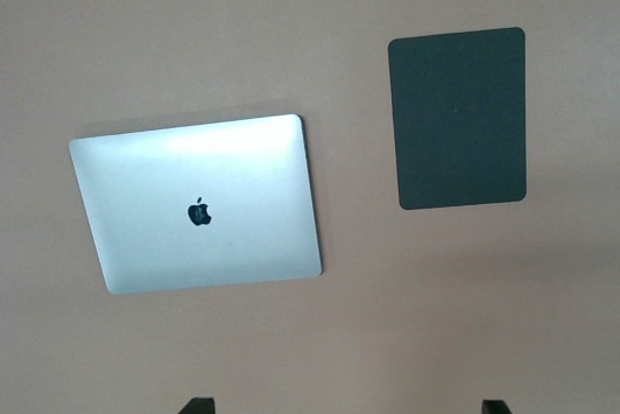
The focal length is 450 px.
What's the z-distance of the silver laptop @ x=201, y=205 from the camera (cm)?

Approximately 59.5 cm.

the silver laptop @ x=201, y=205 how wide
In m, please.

Approximately 0.212 m.

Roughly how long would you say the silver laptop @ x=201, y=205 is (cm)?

Approximately 30.5 cm.

